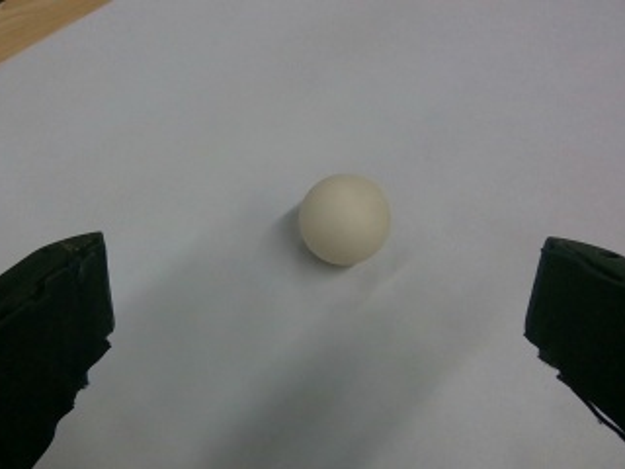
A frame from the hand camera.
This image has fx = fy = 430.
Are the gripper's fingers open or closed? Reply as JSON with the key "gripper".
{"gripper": "open"}
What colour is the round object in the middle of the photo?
It is a pale cream or beige colour.
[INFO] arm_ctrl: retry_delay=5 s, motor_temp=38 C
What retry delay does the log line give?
The retry delay is 5 s.
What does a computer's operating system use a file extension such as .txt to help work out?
The type of file
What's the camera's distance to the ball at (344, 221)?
roughly 17.6 cm
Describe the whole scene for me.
A plain, pale ball sits on a smooth whitish surface, with soft shadows around it. Two dark gripper fingers reach in from the left and right edges. A bit of something wood-coloured shows in the top left corner.
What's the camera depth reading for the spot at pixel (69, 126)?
roughly 23.8 cm
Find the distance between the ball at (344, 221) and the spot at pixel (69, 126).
roughly 17.8 cm
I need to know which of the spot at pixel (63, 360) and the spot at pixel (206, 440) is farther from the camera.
the spot at pixel (206, 440)
